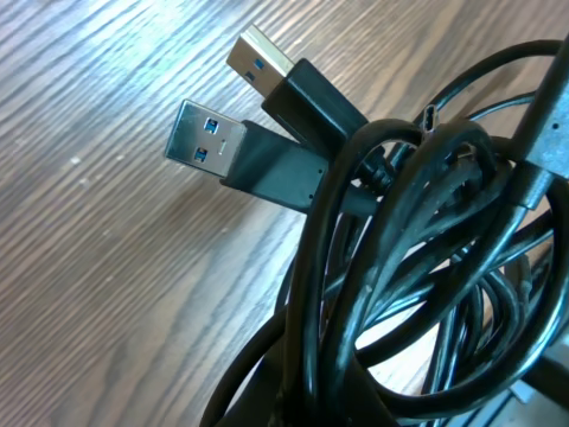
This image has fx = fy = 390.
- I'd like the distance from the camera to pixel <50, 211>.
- Approx. 19.4 cm
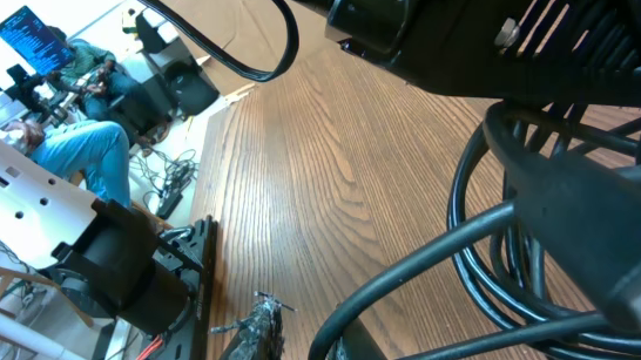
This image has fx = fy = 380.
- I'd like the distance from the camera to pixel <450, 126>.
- Approx. 45.1 cm
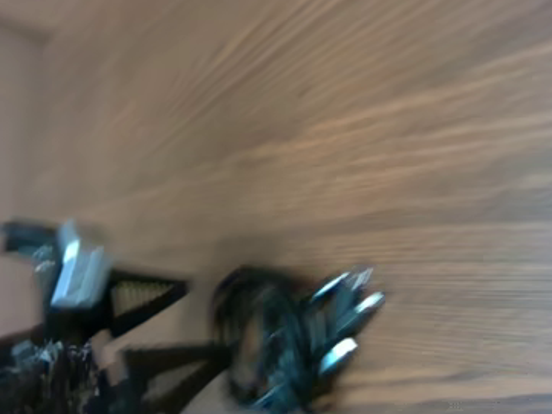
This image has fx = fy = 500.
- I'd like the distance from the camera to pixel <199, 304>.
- Approx. 45.1 cm
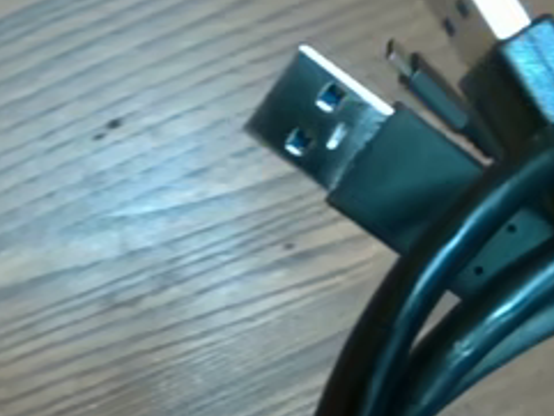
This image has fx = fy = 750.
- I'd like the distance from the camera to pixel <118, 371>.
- Approx. 26.5 cm
